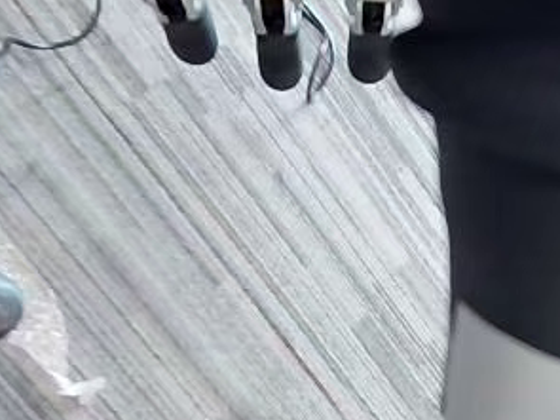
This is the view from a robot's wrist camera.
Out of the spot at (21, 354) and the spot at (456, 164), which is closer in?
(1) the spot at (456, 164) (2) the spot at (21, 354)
1
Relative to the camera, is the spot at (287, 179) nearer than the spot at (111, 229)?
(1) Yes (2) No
2
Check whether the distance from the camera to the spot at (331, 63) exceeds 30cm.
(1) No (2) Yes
2
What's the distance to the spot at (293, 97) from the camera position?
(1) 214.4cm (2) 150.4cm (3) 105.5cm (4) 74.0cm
4
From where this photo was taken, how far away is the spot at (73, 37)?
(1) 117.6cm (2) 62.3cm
2
